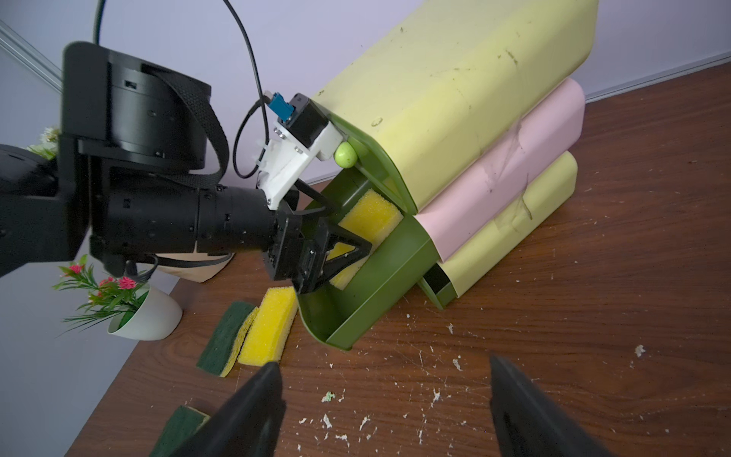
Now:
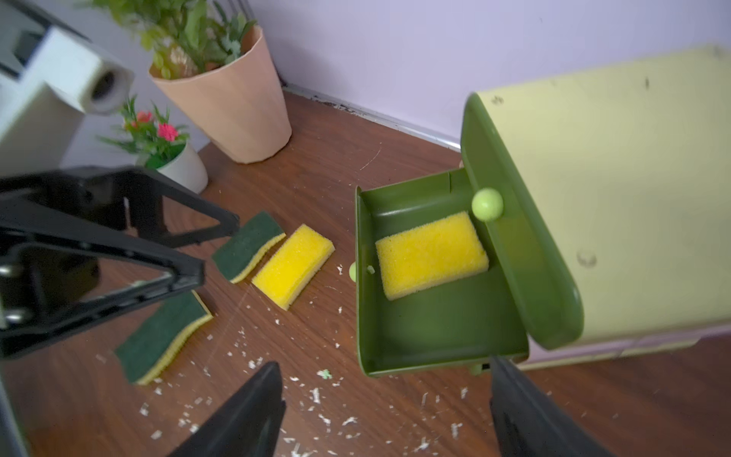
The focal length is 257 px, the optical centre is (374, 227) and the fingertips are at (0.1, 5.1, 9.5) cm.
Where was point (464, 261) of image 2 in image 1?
[384, 221]
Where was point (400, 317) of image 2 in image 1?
[354, 296]
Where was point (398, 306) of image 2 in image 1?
[349, 289]
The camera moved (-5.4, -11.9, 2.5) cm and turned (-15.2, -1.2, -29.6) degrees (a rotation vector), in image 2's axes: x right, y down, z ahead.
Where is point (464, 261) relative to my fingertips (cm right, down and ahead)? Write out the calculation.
Same point in image 1: (384, 221)
Lens distortion: small
With the camera's turn undone = (384, 221) rotated by (15.2, 1.2, 29.6) degrees = (409, 161)
Shift in y = 161 − 261 = -100 px
Pixels from centre = 161 − 227 = -66 px
Depth = (focal length × move down − pixels from centre × move ahead) ÷ shift = (257 × (-11.9) − (-66) × 2.5) ÷ (-100) = (-3058.3 − (-165)) ÷ (-100) = -2893.3 ÷ (-100) = 28.9 cm
Right of the camera ≈ 10.2 cm
Down from the camera ≈ 3.6 cm
From the fingertips = (right, down, depth) − fingertips = (10.2, 3.6, 28.9) − (0.1, 5.1, 9.5) = (10.1, -1.5, 19.4) cm
Would closing now pinch that exact spot? no
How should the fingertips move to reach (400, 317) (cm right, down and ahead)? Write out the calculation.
Same point in image 1: (354, 296)
Lens distortion: small
With the camera's turn undone = (354, 296) rotated by (15.2, 1.2, 29.6) degrees = (346, 212)
Shift in y = 212 − 317 = -105 px
Pixels from centre = 212 − 227 = -15 px
Depth = (focal length × move down − pixels from centre × move ahead) ÷ shift = (257 × (-11.9) − (-15) × 2.5) ÷ (-105) = (-3058.3 − (-37.5)) ÷ (-105) = -3020.8 ÷ (-105) = 28.8 cm
Right of the camera ≈ 2.9 cm
Down from the camera ≈ 9.4 cm
From the fingertips = (right, down, depth) − fingertips = (2.9, 9.4, 28.8) − (0.1, 5.1, 9.5) = (2.8, 4.3, 19.3) cm
Would closing now pinch that exact spot? no
